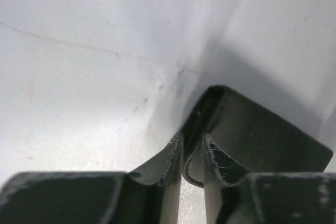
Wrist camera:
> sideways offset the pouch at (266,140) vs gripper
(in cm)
8.0 centimeters right.
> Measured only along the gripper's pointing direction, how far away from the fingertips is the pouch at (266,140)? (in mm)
36 millimeters.
